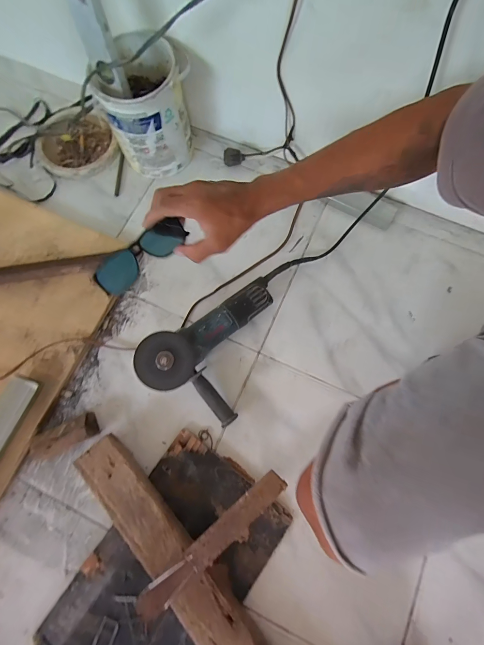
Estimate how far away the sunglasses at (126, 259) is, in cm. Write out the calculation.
Edge pixels: (100, 287), (181, 220)
Physical span: about 13.8 cm
Apparent span = sqrt((181 - 100)^2 + (287 - 220)^2) = 105 px
Focal length: about 310 px
Depth = focal length * physical span / apparent span = 310 * 13.8 / 105 = 40.7 cm
